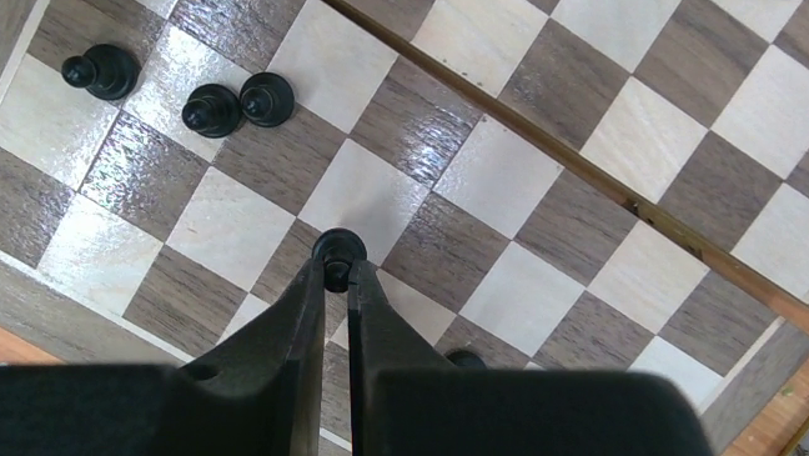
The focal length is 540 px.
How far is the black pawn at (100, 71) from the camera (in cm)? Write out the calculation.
Actual span ≈ 1.5 cm
Edges: (91, 93), (112, 45)
Span in the image = √((112 - 91)² + (93 - 45)²) = 52 px
Depth = focal length · actual span / span in the image = 540 · 1.5 / 52 = 15.6 cm
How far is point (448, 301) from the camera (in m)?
0.175
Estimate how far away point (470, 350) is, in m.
0.179
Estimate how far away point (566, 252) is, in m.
0.171
